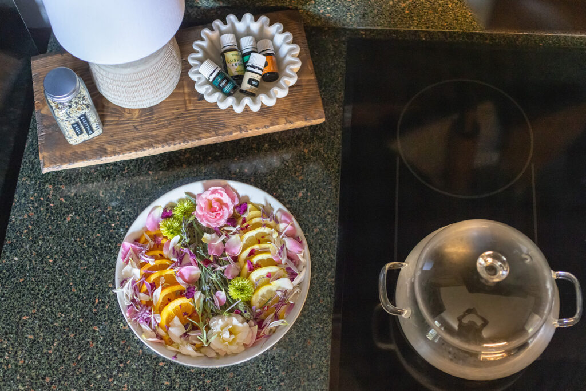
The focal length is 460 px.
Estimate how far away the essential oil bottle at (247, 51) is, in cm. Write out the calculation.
Edge pixels: (241, 37), (246, 66)
Real size ≈ 5.0 cm
Size in pixels = sqrt((246 - 241)^2 + (66 - 37)^2) = 29 px
Distance = focal length * real size / size in pixels = 460 * 5.0 / 29 = 79.3 cm
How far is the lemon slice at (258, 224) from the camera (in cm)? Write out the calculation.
Edge pixels: (241, 227), (276, 223)
Real size ≈ 5.8 cm
Size in pixels = sqrt((276 - 241)^2 + (227 - 223)^2) = 35 px
Distance = focal length * real size / size in pixels = 460 * 5.8 / 35 = 76.2 cm
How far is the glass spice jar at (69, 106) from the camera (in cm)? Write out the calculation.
Edge pixels: (55, 67), (86, 140)
Real size ≈ 12.3 cm
Size in pixels = sqrt((86 - 55)^2 + (140 - 67)^2) = 79 px
Distance = focal length * real size / size in pixels = 460 * 12.3 / 79 = 71.6 cm
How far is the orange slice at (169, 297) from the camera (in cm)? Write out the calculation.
Edge pixels: (154, 312), (184, 287)
Real size ≈ 6.2 cm
Size in pixels = sqrt((184 - 154)^2 + (312 - 287)^2) = 39 px
Distance = focal length * real size / size in pixels = 460 * 6.2 / 39 = 73.1 cm
